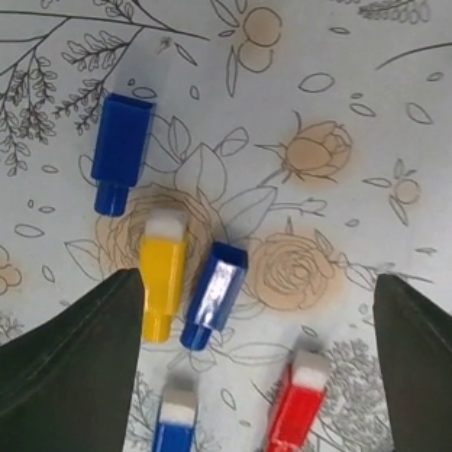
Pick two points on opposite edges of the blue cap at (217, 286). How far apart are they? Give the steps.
Physical size ≈ 3.4 cm
Endpoints: (193, 349), (234, 247)
Size in pixels = √((234 - 193)² + (349 - 247)²) = 110 px
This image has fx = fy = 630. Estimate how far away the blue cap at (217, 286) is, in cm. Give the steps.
Distance = focal length · physical size / size in pixels = 630 · 3.4 / 110 = 19.5 cm
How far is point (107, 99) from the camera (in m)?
0.166
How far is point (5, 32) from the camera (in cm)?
16.9
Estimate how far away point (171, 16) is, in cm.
16.9
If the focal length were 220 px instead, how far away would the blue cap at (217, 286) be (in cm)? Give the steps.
Distance = focal length · physical size / size in pixels = 220 · 3.4 / 110 = 6.8 cm
